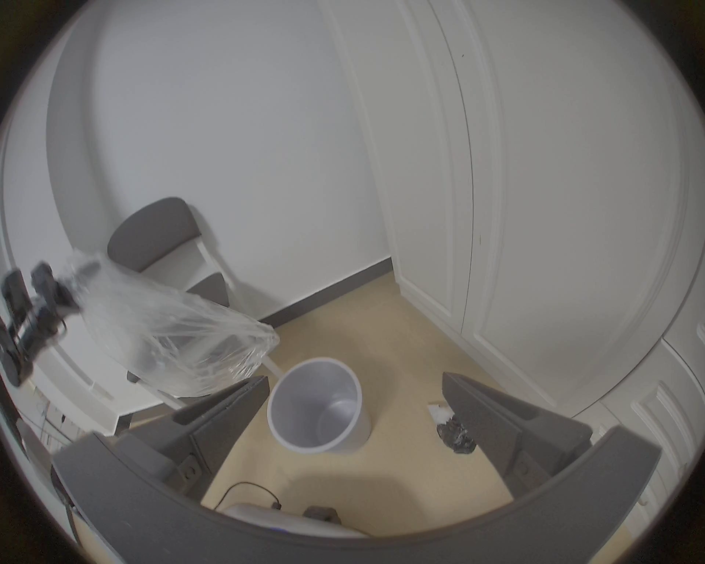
the spot at (404, 139) distance from viewpoint ... 0.391 m
the spot at (380, 368) depth ... 0.646 m
depth reading for the spot at (368, 134) ... 0.504 m
lens-to-spot at (410, 249) distance ... 0.637 m
the spot at (297, 437) distance from lens ... 0.378 m
